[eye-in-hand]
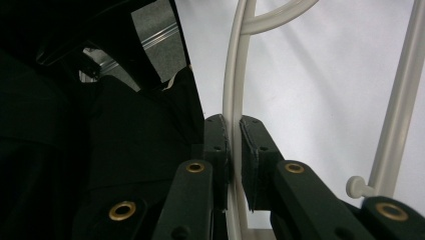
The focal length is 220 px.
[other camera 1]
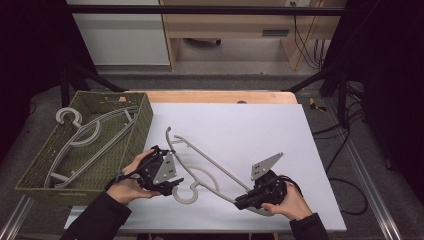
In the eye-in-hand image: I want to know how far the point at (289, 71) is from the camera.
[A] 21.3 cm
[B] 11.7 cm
[A]
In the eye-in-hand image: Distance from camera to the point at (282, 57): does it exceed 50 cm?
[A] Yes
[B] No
[B]
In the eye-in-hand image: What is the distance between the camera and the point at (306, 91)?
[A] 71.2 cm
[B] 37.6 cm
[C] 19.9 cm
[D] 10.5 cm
[C]
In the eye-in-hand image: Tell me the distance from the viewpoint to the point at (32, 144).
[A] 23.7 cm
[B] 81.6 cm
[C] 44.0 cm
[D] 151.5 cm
[A]
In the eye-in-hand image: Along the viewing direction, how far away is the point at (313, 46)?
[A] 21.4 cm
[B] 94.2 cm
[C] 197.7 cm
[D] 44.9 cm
[A]
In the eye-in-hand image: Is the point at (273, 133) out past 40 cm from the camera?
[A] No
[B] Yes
[A]
